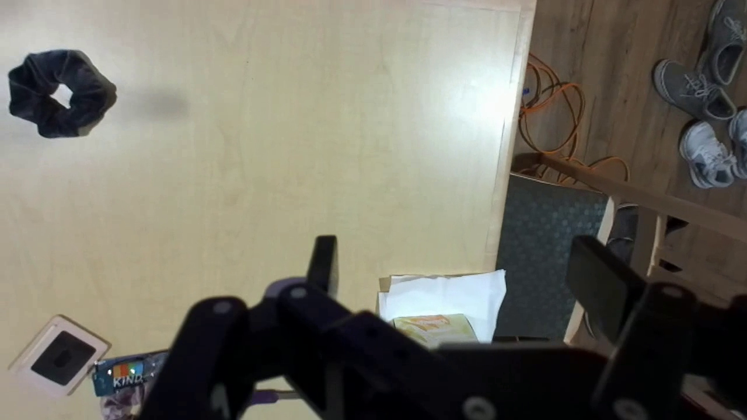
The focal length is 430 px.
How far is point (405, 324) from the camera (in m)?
0.650
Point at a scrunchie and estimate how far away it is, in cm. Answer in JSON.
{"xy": [90, 95], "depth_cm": 50.2}
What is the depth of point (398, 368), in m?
0.081
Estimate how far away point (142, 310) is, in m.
0.605
